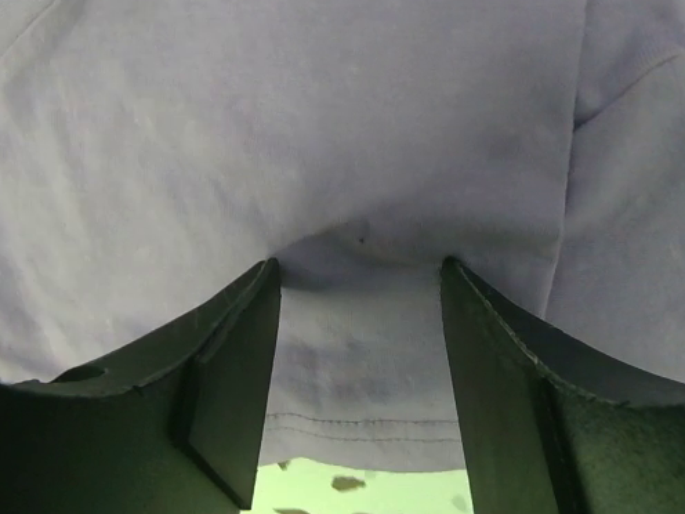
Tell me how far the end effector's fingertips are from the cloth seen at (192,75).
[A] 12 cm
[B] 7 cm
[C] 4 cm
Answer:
B
